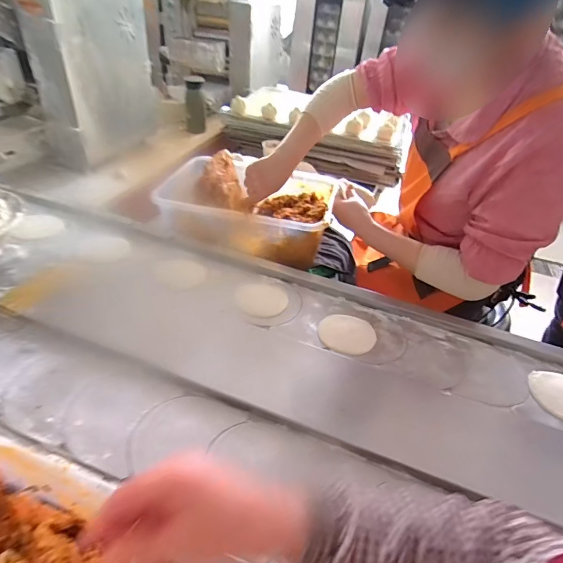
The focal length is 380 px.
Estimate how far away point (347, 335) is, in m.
0.67
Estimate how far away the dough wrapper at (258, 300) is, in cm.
70.8
